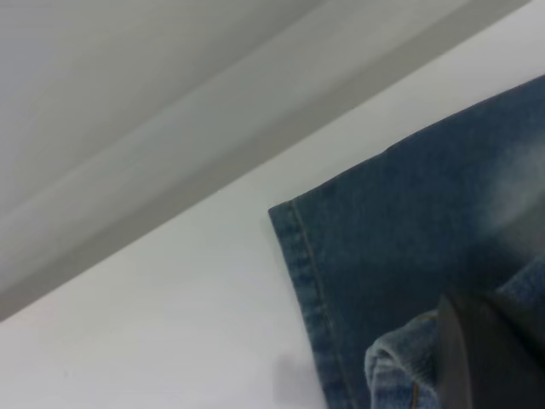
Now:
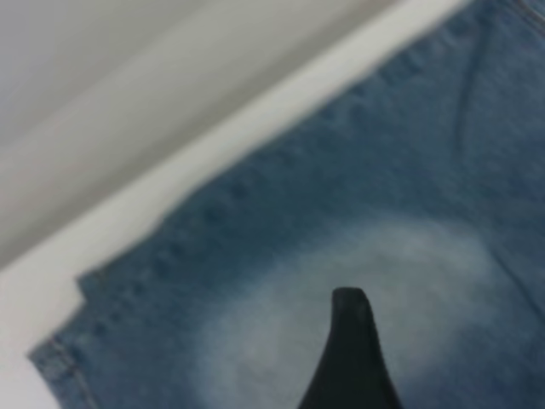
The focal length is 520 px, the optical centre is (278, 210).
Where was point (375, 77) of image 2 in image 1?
out of view
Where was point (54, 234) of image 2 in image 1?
[238, 172]
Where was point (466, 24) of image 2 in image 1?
out of view
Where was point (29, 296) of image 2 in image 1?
[215, 229]
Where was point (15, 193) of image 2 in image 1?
[199, 131]
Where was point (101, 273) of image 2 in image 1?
[289, 211]
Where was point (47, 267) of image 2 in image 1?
[233, 203]
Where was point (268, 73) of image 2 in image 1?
[464, 17]
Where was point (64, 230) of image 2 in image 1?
[249, 168]
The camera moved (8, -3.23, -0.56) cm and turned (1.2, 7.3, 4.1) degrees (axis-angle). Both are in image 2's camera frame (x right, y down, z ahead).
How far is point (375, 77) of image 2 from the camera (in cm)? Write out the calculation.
Match in image 1: out of view, so can't triangulate
Estimated depth ≈ 35.9 cm
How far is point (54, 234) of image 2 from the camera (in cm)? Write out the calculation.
Match in image 1: (238, 172)
Lens distortion: small
With the camera's turn undone = (238, 172) rotated by (-1.2, -7.3, -4.1) degrees = (168, 188)
Disparity in x = 168 − 54 = 114 px
Pixels from centre = 168 − 278 = -110 px
Depth = (focal length × move right − pixels from centre × move ahead) / disparity = (520 × 8 − (-110) × (-0.56)) / 114 = (4160 − 61.6) / 114 = 4098.4 / 114 = 36.0 cm
